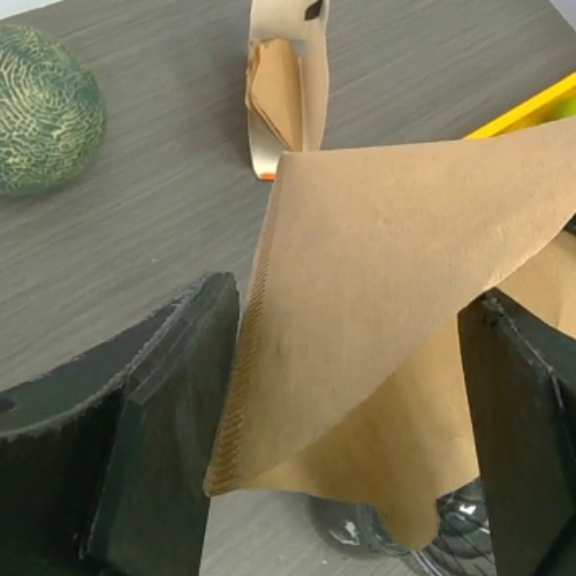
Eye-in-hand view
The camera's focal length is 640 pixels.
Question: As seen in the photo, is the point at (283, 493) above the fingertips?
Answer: No.

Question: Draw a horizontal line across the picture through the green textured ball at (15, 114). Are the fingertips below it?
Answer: Yes.

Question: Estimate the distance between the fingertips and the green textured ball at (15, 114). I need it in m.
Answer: approx 0.358 m

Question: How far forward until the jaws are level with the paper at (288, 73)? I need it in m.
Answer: Approx. 0.372 m.

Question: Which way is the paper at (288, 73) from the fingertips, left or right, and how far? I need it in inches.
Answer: From here, 2.2 in to the left.

